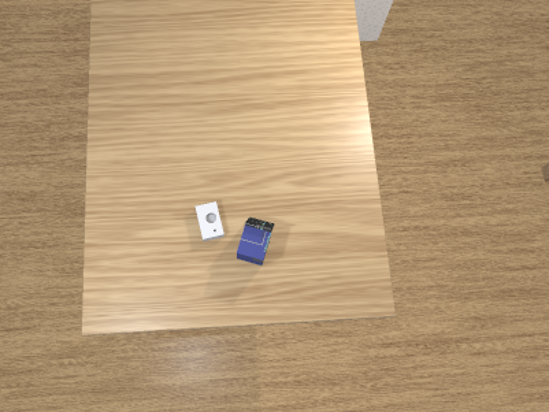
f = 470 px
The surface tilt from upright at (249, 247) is 89°.
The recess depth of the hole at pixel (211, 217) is 15 mm.
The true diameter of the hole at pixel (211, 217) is 26 mm.
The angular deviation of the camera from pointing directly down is 19°.
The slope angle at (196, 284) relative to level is 0°.
